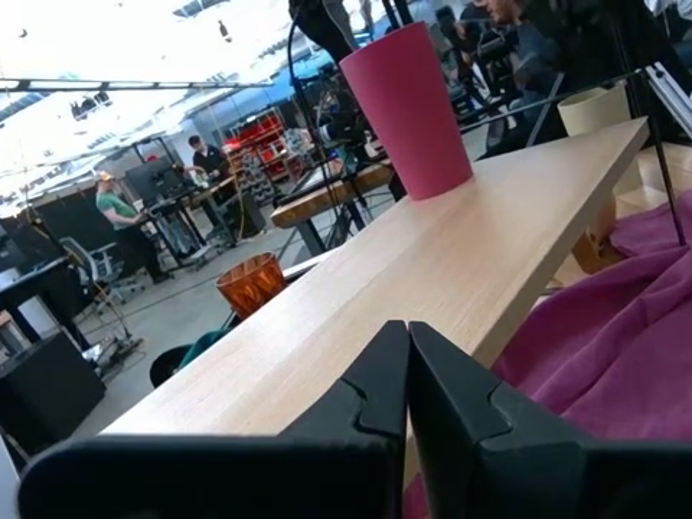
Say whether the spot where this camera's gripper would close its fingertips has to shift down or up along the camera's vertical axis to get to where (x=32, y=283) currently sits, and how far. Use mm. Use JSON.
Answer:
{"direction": "down", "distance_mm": 159}

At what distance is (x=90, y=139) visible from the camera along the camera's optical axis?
4727 millimetres

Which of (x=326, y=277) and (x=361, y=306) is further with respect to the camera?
(x=326, y=277)

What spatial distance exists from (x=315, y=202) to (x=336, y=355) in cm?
164.7

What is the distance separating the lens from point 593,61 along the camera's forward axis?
66.4cm

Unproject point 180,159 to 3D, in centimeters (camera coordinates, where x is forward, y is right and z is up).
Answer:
(512.8, -177.1, 107.9)

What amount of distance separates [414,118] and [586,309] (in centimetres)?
21.2

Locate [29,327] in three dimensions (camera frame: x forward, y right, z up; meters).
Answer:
(3.555, -2.341, -0.508)

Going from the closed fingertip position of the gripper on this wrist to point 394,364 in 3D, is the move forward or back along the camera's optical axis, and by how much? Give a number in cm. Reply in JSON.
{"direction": "back", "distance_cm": 2.8}

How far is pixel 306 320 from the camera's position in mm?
269

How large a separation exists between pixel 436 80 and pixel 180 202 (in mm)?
5233

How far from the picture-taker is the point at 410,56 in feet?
1.19

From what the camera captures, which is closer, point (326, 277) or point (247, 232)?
point (326, 277)

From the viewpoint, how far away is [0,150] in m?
4.21

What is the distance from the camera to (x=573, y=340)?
354mm

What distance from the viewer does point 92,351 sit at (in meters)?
3.84

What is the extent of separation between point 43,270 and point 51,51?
82.10 inches

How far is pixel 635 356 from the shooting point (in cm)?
29.7

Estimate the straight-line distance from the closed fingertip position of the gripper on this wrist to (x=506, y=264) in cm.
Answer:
12.4

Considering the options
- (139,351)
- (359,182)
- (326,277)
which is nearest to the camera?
(326,277)

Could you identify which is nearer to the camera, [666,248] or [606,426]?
[606,426]

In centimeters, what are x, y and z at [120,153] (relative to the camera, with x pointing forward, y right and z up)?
(479.8, -225.8, 106.3)

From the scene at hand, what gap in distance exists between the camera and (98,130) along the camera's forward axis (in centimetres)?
473.4

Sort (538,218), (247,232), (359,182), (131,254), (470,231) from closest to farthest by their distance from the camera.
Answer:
(538,218) → (470,231) → (359,182) → (131,254) → (247,232)

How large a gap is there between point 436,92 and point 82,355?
12.387 feet

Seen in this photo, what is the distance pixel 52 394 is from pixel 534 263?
362.2 centimetres

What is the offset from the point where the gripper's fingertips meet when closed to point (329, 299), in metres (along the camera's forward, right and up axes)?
(0.175, -0.026, -0.004)
